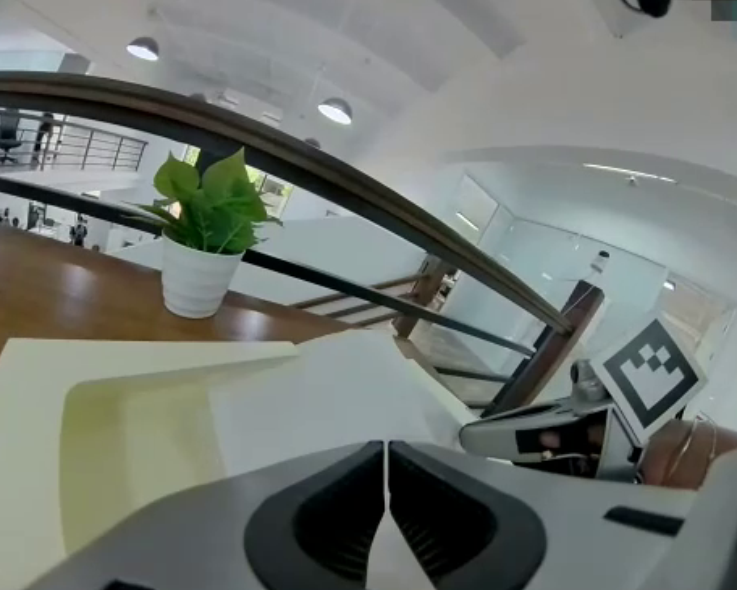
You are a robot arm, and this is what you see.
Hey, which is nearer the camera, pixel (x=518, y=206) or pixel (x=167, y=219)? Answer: pixel (x=167, y=219)
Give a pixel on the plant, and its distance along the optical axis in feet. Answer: (x=204, y=238), 1 foot
